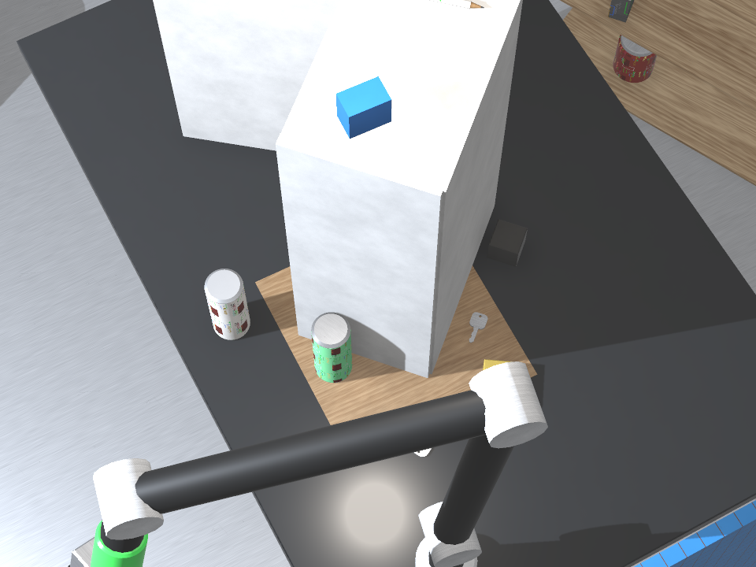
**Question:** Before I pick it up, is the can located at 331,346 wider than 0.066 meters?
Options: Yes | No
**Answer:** No

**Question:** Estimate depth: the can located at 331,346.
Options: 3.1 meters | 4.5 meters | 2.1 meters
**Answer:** 2.1 meters

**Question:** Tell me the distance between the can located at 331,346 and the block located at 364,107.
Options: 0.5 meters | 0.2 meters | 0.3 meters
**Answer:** 0.5 meters

